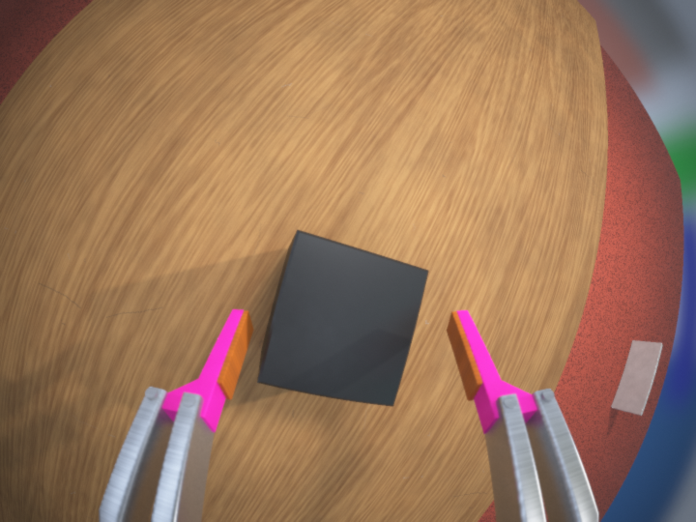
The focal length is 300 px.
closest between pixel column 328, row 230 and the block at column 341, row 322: the block at column 341, row 322
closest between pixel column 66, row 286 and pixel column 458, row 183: pixel column 66, row 286
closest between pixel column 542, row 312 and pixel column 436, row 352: pixel column 436, row 352
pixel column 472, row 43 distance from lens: 235 millimetres
